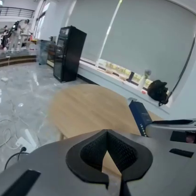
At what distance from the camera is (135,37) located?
96.1 centimetres

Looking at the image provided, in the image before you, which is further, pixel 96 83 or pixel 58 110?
pixel 96 83

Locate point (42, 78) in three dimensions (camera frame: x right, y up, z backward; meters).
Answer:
(-1.143, 0.385, -1.255)

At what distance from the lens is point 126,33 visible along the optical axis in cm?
101.3

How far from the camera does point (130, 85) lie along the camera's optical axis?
1.231 m

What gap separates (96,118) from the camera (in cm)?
29.4

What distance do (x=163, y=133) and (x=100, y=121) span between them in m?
0.228

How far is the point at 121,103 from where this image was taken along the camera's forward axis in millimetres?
455

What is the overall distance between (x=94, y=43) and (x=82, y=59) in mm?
584

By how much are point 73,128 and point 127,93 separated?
48.01 inches

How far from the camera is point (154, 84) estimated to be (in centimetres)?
98.6

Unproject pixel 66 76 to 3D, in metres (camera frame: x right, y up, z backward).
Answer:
(-0.636, 0.419, -1.333)

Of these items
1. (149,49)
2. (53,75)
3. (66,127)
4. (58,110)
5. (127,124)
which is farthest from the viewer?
(53,75)

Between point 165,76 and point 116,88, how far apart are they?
97.9 centimetres

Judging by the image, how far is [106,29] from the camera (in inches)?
46.10

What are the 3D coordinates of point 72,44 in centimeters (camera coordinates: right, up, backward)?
(-45.8, 91.9, -103.2)

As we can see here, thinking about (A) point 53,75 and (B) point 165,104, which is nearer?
(B) point 165,104

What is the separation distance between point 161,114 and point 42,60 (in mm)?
3420

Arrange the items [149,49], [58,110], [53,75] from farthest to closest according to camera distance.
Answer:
[53,75]
[149,49]
[58,110]

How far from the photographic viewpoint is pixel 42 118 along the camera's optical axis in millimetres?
636

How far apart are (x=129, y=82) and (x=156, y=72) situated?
0.564 m

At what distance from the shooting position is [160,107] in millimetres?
986

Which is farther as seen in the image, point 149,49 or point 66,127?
point 149,49
